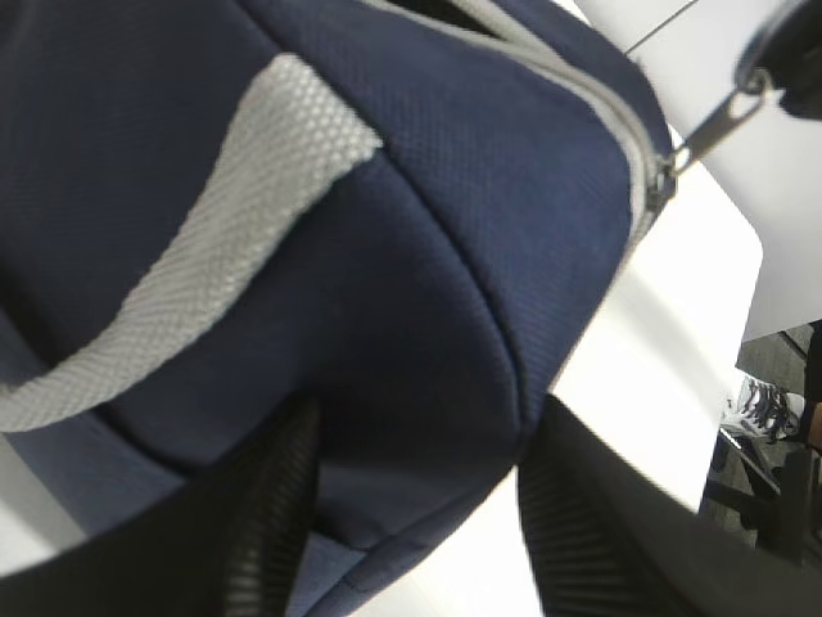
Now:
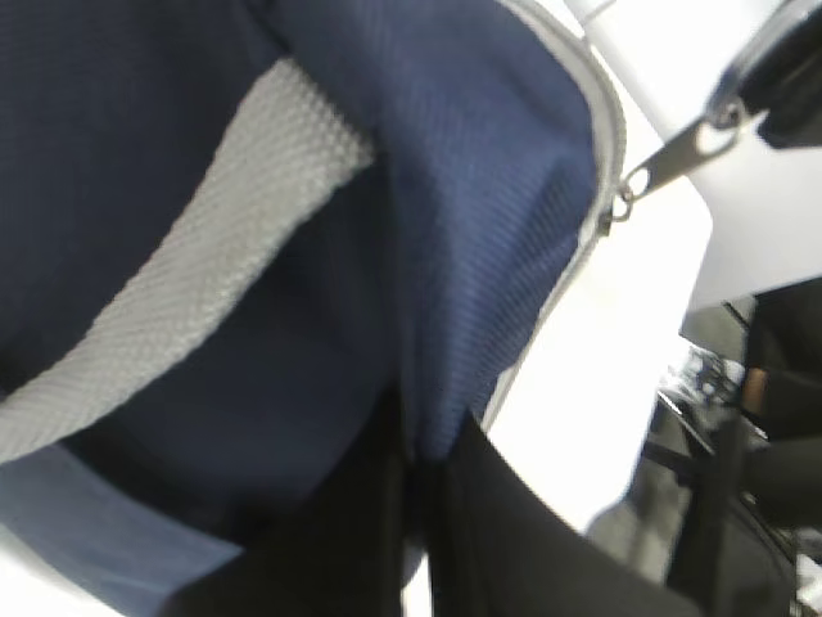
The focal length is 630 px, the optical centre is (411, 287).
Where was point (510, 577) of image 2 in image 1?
on the gripper
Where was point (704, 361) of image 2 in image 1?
[764, 394]
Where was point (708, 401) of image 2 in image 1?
[771, 436]
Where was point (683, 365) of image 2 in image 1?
[743, 398]
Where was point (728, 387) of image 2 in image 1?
[792, 422]
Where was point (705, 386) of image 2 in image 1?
[767, 420]
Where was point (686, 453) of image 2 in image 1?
[750, 492]
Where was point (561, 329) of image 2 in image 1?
[618, 364]
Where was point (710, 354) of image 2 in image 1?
[770, 386]
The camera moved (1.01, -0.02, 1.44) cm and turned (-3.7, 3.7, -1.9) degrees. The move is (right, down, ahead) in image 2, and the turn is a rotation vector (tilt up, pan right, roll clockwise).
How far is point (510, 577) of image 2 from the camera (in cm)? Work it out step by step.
Same point in image 1: it moves with the camera, so can't triangulate
Estimated depth ≈ 6.2 cm
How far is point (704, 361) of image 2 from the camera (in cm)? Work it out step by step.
Same point in image 1: (764, 394)
Lens distortion: small
With the camera's turn undone = (764, 394) rotated by (3.7, -3.7, 1.9) degrees = (707, 360)
Shift in x = 707 − 704 = 3 px, too small to triangulate
Estimated depth ≈ 119.3 cm
